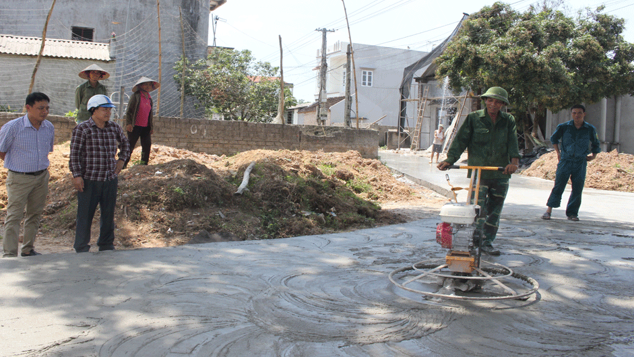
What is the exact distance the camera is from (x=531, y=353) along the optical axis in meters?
2.72

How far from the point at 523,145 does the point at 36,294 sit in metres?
23.8

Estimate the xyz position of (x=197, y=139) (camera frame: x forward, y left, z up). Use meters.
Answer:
(13.84, 3.34, 1.11)

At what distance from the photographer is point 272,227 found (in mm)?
6577

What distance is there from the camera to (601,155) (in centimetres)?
1505

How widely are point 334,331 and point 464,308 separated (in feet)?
3.30

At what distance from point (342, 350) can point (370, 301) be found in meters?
0.90

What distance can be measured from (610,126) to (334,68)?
93.1ft

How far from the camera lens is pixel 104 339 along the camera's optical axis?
2.84 m

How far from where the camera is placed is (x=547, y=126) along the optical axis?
77.3ft

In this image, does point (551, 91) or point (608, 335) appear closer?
point (608, 335)

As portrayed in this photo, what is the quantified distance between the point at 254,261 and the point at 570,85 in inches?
676

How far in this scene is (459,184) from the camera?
1246 centimetres

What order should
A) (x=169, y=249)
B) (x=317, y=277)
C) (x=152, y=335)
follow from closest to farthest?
(x=152, y=335) → (x=317, y=277) → (x=169, y=249)

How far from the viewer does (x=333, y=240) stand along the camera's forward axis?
6.10 m

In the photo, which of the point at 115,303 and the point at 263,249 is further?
the point at 263,249

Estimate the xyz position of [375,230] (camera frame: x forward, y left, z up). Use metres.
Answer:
(6.88, -0.82, -0.72)

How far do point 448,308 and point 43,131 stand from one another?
4.27 m

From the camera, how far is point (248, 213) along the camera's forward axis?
6.86 meters

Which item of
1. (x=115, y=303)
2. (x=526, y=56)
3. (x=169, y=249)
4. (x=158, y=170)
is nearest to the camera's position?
(x=115, y=303)

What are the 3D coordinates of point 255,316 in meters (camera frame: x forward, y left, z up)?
(3.28, 0.41, -0.92)

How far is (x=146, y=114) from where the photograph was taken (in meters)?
8.23
